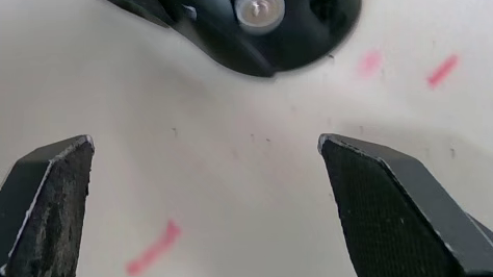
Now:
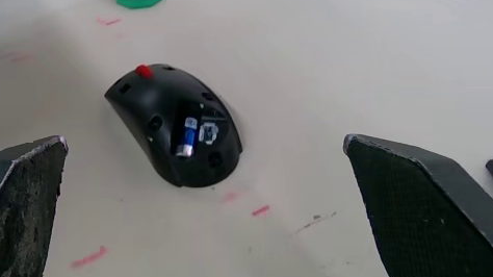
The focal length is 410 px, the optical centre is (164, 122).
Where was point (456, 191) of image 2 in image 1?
on the gripper
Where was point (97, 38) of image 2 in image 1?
out of view
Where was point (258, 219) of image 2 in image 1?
[444, 88]
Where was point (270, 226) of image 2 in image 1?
[477, 95]
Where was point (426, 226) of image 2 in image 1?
on the gripper
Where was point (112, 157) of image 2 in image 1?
[137, 65]
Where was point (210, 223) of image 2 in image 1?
[351, 125]
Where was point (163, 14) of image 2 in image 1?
out of view
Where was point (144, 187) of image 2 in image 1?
[206, 98]
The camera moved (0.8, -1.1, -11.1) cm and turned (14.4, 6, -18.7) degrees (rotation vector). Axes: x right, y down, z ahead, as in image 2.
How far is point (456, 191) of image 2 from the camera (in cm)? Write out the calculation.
Match in image 1: it moves with the camera, so can't triangulate
Depth by eye ≈ 6.7 cm
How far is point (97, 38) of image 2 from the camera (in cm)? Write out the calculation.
Match in image 1: out of view, so can't triangulate
Depth by eye ≈ 35.6 cm
